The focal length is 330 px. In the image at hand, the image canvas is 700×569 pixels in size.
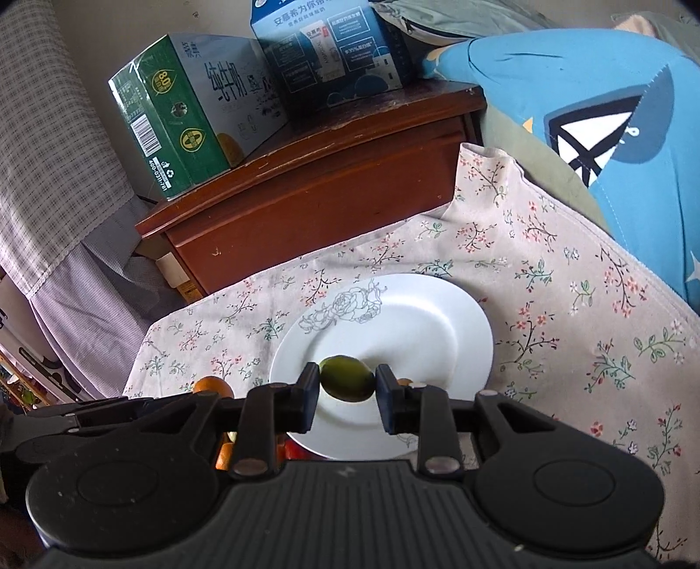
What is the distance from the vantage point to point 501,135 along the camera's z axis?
11.76 inches

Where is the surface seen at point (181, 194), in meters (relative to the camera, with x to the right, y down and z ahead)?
(-0.212, -0.129, 0.369)

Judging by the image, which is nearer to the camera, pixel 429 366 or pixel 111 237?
pixel 429 366

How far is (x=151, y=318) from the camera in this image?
0.598 meters

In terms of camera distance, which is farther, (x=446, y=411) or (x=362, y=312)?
(x=362, y=312)

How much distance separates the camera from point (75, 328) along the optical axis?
20.21 inches

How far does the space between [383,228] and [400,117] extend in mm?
149

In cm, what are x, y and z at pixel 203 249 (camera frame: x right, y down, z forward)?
(-20.1, -6.4, 42.7)

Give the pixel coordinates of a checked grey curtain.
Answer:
[39,144]

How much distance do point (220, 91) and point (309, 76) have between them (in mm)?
223

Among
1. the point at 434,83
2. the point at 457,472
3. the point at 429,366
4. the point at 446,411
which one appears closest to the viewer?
the point at 457,472

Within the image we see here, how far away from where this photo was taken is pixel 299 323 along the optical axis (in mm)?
340

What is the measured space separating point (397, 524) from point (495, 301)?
27.7cm

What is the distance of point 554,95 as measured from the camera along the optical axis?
17.1cm

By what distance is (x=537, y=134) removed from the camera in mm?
217

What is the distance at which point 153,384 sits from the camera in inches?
14.90

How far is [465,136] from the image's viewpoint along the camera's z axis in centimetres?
34.8

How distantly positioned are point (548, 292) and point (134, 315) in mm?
681

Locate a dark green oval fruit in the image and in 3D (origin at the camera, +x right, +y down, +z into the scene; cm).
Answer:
[347, 382], at (0.1, 3.8, 13.6)
